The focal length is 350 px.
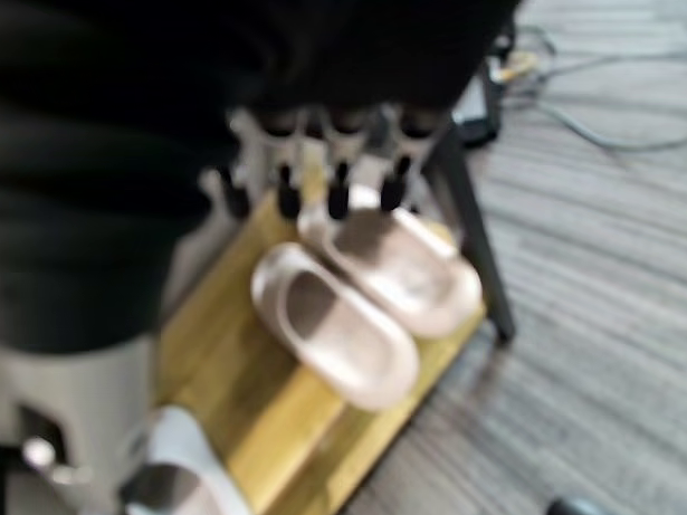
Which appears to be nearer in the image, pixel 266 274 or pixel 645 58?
pixel 266 274

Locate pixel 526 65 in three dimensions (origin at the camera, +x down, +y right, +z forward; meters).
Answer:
(-0.485, 0.461, 0.942)

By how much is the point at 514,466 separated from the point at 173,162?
2.157ft

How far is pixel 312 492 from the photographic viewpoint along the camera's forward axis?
0.490m

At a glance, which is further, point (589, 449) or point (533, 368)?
point (533, 368)

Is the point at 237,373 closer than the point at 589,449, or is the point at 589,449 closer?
the point at 237,373

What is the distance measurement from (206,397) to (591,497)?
0.550m

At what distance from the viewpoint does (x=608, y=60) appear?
2.766 feet

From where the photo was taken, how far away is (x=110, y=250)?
78mm

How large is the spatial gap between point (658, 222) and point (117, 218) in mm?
817

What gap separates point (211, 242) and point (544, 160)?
27.80 inches

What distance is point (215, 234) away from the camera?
496 millimetres

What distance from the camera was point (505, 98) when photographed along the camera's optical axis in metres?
0.918

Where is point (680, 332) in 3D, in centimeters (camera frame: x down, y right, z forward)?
(11.3, 50.6, 55.0)

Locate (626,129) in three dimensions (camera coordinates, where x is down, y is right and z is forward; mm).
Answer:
(-255, 562, 746)

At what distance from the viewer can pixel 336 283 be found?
385 mm

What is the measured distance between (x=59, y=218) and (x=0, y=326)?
0.051 meters

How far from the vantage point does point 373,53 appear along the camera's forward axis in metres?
0.082

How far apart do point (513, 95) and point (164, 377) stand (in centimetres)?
97.8

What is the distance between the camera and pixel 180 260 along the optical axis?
1.602 ft

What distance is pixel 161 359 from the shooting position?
1.593 ft

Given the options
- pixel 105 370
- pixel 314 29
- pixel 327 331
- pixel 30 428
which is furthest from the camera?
pixel 327 331

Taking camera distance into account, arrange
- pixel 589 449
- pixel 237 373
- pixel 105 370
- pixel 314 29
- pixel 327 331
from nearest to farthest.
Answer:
pixel 314 29
pixel 105 370
pixel 327 331
pixel 237 373
pixel 589 449
